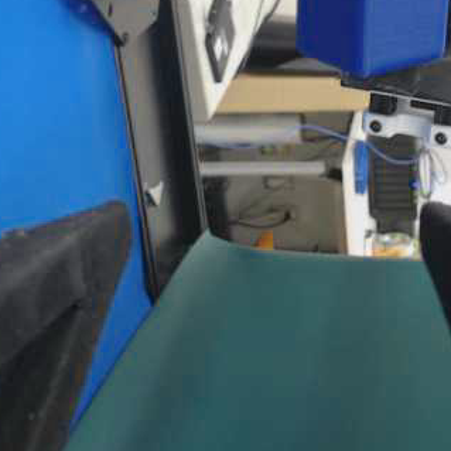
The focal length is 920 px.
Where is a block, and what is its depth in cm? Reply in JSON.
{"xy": [373, 4], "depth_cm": 30.1}
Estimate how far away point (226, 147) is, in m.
2.667
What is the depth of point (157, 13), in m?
0.890
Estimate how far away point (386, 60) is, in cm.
31.3
